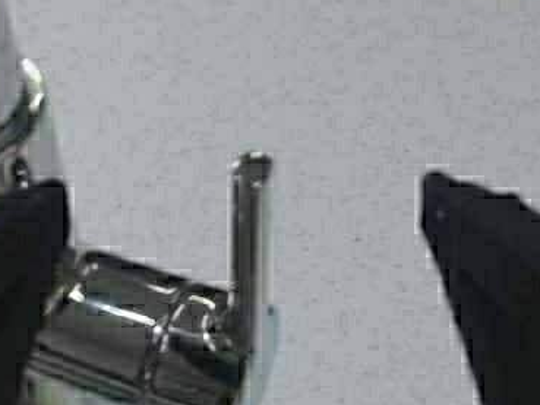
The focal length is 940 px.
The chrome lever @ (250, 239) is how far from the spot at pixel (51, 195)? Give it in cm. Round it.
It comes to 8 centimetres.

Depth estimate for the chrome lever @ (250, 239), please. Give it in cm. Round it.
Maybe 20 centimetres.

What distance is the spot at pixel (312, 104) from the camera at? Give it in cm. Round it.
Roughly 53 centimetres.

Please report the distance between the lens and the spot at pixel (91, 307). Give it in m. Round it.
That's 0.23 metres.

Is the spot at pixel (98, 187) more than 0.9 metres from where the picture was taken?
no

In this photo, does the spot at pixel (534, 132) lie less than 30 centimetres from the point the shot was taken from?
no

